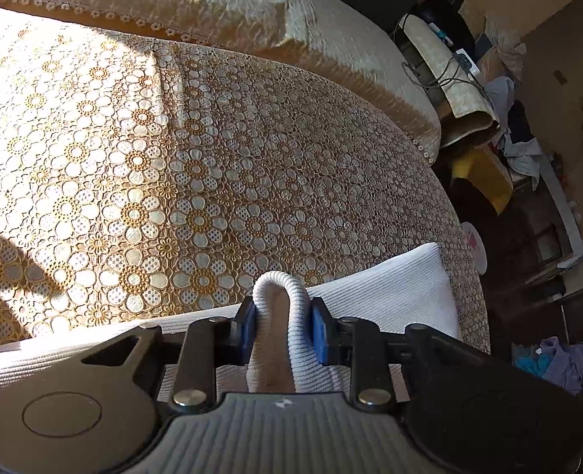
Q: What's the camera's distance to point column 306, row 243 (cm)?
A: 27.0 cm
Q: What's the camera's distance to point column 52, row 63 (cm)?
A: 17.9 cm
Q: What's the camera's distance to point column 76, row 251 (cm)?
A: 15.7 cm
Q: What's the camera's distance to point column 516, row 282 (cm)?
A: 218.5 cm
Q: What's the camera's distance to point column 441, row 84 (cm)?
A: 91.0 cm
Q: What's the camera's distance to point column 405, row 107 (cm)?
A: 80.6 cm
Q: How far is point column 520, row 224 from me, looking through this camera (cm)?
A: 301.6 cm
